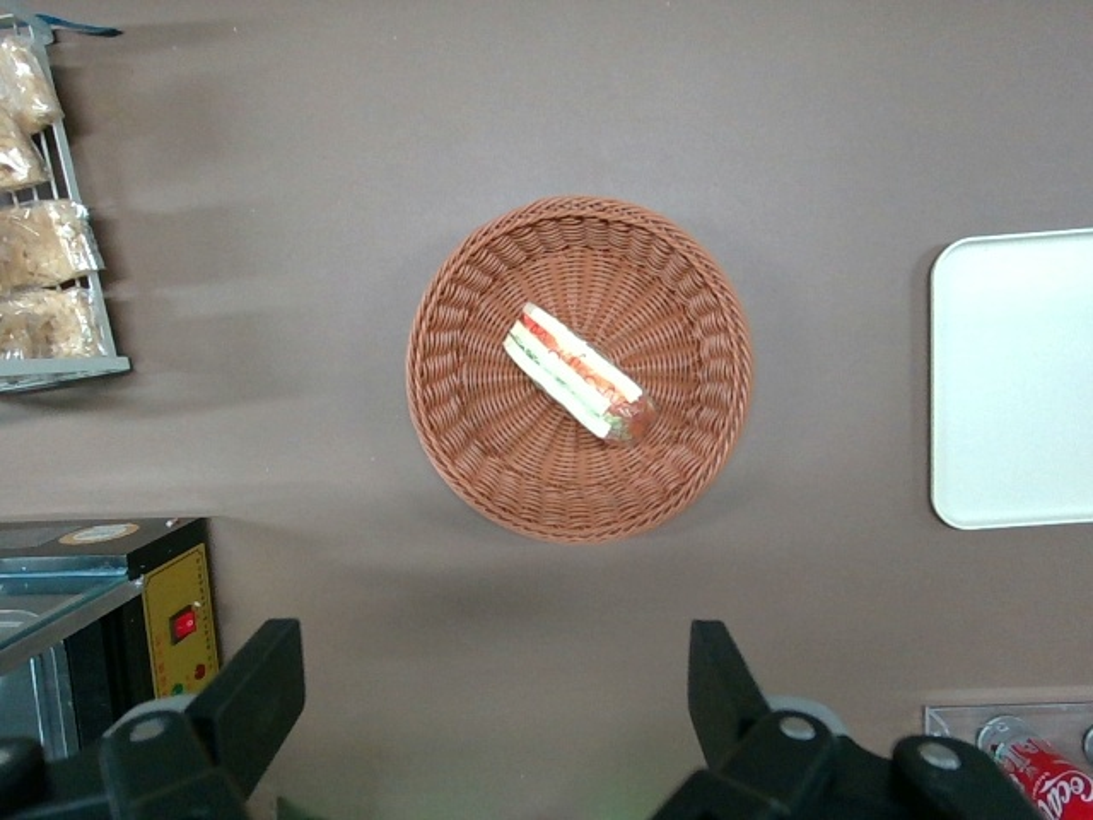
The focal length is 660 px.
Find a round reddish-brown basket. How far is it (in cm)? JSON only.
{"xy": [461, 429], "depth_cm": 60.4}
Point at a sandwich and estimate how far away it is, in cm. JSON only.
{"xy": [576, 373], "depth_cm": 52.0}
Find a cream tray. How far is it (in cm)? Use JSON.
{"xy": [1017, 378], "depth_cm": 59.9}
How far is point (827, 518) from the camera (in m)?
0.623
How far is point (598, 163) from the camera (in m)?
0.590
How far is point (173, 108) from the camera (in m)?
0.598
